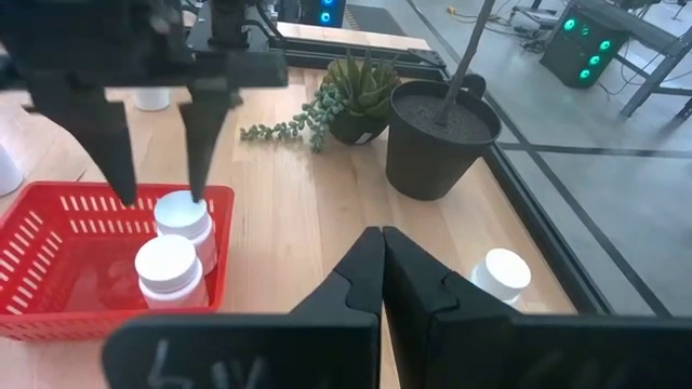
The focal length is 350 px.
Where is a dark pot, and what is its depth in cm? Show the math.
Location: (354, 130)
Edge pixels: (330, 124), (380, 134)
Apparent size = √((380 − 330)² + (134 − 124)²) = 51 px
True size ≈ 6.4 cm
Depth = focal length × true size ÷ apparent size = 350 × 6.4 ÷ 51 = 43.9 cm
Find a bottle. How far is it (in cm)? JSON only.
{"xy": [167, 260], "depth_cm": 23.0}
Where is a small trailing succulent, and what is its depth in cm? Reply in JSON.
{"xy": [357, 86], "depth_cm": 40.2}
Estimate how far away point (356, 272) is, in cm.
7.6
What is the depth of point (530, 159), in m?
2.145
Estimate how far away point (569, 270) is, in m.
0.349
